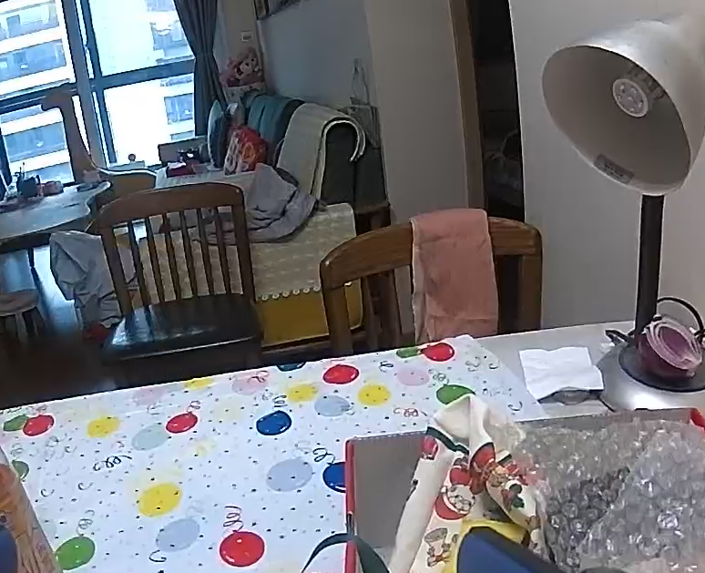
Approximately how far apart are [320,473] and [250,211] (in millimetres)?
1602

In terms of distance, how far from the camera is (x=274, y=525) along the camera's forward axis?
1.868 ft

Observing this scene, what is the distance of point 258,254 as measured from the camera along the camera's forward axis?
2.17m

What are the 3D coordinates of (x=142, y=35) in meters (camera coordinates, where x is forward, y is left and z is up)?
(4.782, 1.525, 1.957)

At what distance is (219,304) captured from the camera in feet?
6.73

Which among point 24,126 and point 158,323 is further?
point 24,126

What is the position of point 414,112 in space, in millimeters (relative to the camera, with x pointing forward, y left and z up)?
(2311, -227, 605)

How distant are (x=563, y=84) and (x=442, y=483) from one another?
0.34 m

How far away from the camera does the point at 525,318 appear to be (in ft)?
4.55

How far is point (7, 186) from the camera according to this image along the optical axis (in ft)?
15.62

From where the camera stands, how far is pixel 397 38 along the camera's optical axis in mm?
2219

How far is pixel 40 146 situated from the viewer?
189.15 inches

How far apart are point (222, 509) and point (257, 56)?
4.62 meters

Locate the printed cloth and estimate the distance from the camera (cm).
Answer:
(447, 500), 42.8 cm

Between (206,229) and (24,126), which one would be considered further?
(24,126)

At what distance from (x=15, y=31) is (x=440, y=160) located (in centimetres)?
387.0

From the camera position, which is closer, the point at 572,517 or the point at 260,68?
the point at 572,517

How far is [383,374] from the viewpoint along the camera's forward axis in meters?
0.81
